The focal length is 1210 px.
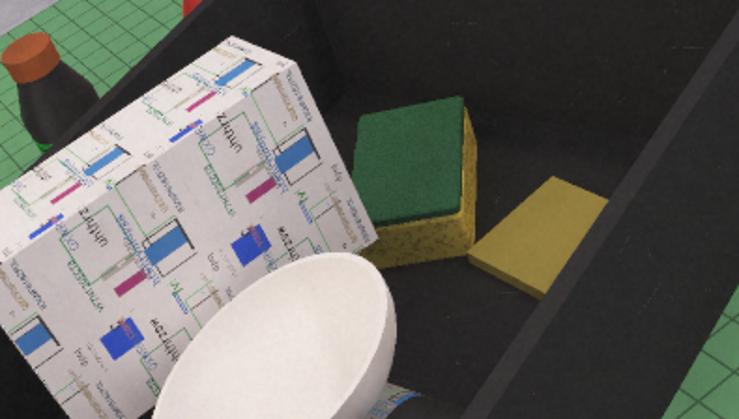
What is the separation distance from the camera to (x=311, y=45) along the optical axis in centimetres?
74.3

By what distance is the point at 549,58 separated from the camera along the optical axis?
66.0 centimetres

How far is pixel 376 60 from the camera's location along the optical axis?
74.3 cm

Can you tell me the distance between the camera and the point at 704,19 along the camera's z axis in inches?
22.99

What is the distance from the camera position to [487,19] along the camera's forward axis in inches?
26.20
